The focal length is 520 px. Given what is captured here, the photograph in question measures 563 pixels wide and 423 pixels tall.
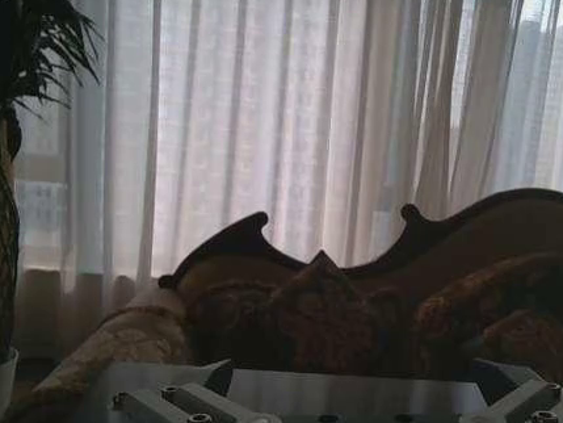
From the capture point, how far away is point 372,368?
60.78 inches

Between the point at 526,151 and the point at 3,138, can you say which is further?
the point at 526,151

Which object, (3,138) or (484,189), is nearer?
(3,138)

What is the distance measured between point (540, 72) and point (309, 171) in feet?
4.108

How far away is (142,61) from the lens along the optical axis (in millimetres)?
2470

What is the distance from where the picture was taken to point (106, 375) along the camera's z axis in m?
0.639

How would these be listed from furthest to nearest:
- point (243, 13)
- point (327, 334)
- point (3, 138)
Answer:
point (243, 13) → point (3, 138) → point (327, 334)

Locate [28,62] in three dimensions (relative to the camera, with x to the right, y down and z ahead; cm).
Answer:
(-81.7, -48.0, 179.2)

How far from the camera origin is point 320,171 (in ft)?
8.260

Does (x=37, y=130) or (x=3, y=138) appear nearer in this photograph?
(x=3, y=138)

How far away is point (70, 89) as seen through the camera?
248.6cm

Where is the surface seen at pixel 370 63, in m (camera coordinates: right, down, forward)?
(0.427, -0.697, 2.480)

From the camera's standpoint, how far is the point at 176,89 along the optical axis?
2478mm

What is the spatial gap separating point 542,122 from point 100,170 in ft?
7.114

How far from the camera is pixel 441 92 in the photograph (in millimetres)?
2481

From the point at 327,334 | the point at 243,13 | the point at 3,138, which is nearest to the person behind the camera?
the point at 327,334

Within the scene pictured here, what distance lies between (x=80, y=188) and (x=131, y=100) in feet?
1.559

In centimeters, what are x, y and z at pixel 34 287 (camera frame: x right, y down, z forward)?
(-118.3, 36.8, 257.8)

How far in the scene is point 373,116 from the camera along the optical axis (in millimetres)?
2500

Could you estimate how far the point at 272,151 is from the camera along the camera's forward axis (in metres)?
2.508

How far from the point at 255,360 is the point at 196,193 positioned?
1.124 m

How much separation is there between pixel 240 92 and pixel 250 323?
49.84 inches

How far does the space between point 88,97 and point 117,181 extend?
398 mm
